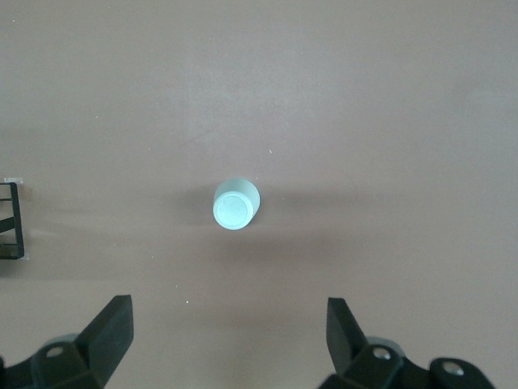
The remaining forward travel before the fingers are even with the mint cup near (x=234, y=203) is 30.1 cm.
